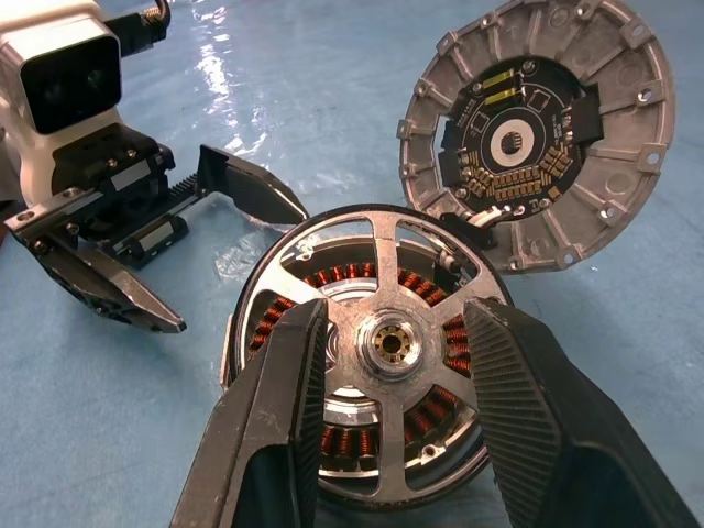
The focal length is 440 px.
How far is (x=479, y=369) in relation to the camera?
9.0cm

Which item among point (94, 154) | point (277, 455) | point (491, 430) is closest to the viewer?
point (277, 455)

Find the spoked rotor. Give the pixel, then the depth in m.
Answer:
(381, 340), 0.108 m

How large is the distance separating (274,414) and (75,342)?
0.17 meters

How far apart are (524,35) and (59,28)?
6.38 inches

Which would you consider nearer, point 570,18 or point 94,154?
point 570,18

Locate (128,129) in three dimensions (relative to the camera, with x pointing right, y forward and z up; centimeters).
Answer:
(-10.2, 20.1, 6.4)

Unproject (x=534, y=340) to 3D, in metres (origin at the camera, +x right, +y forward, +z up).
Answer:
(0.033, 0.076, -0.013)

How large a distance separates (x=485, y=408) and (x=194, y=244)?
185mm

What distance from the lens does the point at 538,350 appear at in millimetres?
74

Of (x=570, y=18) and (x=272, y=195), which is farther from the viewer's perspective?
(x=272, y=195)

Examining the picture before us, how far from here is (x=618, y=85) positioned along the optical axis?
0.395ft

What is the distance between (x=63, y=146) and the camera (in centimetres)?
18.2

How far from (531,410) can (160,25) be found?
0.707 feet

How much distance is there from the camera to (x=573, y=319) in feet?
0.61

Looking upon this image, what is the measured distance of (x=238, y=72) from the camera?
387mm

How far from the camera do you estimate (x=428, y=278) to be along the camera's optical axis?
0.12 m

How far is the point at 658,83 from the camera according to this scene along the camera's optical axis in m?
0.11
